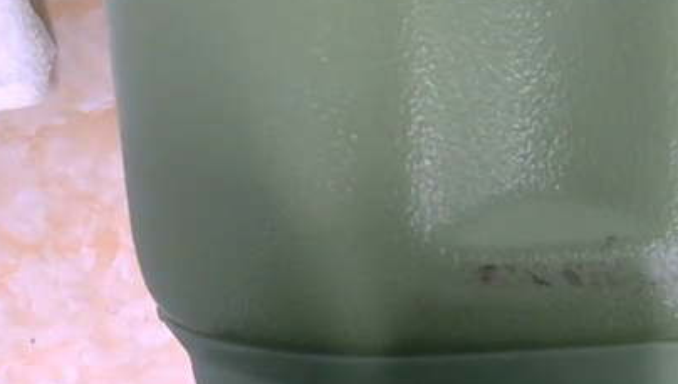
Q: distance camera the surface at <420, 12>
A rough figure will do. Write numbers in words.
A: three inches
Q: What depth does the camera see the surface at <541, 0> at? A rough figure will do. Write numbers in words.
A: three inches
Q: Depth of the surface at <536, 41> from the viewer? A rough figure will do. Write numbers in words.
A: three inches
Q: Quick one: depth of the surface at <244, 369>? A rough figure will do. Write numbers in words.
A: three inches
Q: Give me the depth of the surface at <370, 76>. A rough figure will do. Write numbers in words.
A: three inches
